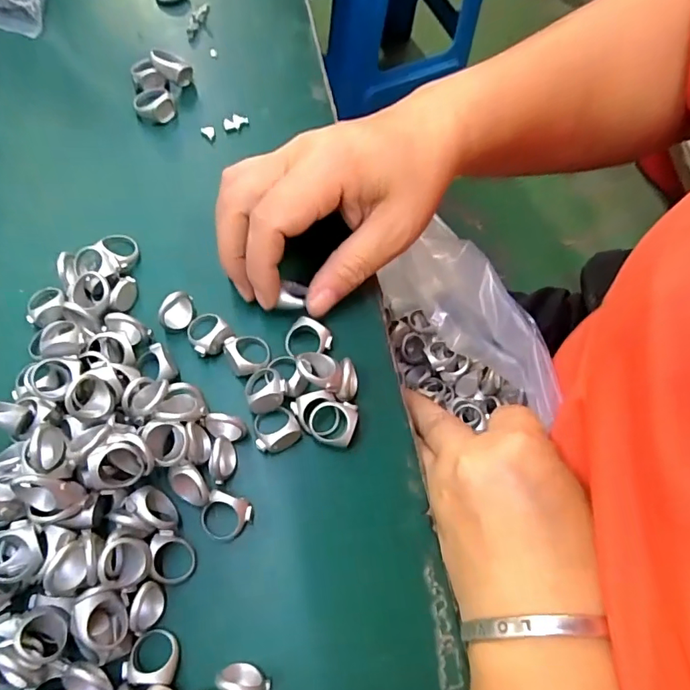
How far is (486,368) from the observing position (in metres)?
0.345

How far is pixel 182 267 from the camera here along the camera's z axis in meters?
0.272

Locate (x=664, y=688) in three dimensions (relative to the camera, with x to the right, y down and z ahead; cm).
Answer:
(9.6, 10.4, 13.8)

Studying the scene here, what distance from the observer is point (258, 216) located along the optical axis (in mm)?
230

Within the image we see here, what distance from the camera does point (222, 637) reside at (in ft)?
0.622

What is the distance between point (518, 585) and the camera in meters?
0.176

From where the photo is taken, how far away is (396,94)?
113.5 centimetres

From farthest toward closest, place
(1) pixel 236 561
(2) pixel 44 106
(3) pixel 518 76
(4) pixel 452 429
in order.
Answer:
(2) pixel 44 106 → (3) pixel 518 76 → (4) pixel 452 429 → (1) pixel 236 561

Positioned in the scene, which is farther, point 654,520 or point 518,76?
point 518,76

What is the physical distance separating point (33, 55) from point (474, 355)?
0.348 meters

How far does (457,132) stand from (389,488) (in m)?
0.174

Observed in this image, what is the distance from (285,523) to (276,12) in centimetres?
33.6

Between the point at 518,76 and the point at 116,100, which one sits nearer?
the point at 518,76

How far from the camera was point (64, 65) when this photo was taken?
33.1 cm

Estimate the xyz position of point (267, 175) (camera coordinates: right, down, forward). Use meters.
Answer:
(-0.037, -0.075, 0.240)

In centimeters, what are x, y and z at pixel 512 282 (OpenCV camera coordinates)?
(37.0, -12.4, 116.1)

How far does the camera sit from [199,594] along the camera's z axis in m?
0.198

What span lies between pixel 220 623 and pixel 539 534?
138mm

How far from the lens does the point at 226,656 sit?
18.5 centimetres

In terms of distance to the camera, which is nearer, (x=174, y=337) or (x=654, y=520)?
(x=654, y=520)

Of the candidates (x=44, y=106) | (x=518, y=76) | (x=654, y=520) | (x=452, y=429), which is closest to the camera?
(x=654, y=520)

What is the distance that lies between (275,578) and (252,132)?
262mm

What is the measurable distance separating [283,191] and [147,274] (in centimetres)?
9.4
